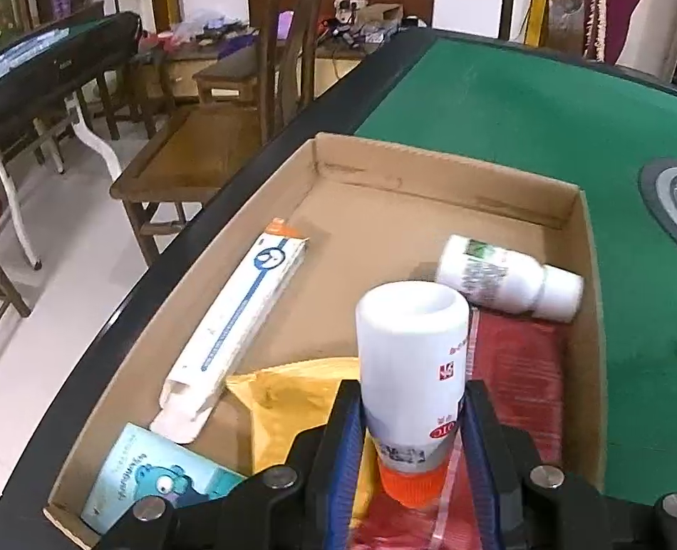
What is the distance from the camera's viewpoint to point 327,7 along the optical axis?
6.927 ft

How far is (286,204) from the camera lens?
307mm

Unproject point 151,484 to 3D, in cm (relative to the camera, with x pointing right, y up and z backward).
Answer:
(-8.2, -8.6, -15.8)

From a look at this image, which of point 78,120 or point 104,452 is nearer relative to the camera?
point 104,452

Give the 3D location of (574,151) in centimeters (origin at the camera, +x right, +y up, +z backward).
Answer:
(23.2, 12.6, -37.9)

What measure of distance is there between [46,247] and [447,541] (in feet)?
6.379

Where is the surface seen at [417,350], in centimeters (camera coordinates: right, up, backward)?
(1.7, -1.6, -9.4)

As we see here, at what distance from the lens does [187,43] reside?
7.228 ft

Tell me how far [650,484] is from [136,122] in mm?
2723

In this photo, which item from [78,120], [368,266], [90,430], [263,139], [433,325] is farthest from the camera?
[78,120]

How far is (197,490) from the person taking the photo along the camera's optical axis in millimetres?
157

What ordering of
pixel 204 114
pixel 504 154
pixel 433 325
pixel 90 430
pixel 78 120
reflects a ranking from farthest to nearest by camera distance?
pixel 78 120 > pixel 204 114 > pixel 504 154 > pixel 90 430 > pixel 433 325

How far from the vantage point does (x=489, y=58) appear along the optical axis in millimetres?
589

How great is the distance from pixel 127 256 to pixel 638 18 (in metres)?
2.640

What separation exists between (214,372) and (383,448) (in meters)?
0.115

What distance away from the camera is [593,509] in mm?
59

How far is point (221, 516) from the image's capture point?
2.65 inches

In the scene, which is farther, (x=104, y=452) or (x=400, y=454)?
(x=104, y=452)

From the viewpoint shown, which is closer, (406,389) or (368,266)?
(406,389)

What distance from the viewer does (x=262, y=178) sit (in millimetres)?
358

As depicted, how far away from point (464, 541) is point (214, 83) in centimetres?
163.3

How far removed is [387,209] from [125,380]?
20.9 cm

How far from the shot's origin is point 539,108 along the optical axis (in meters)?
0.452
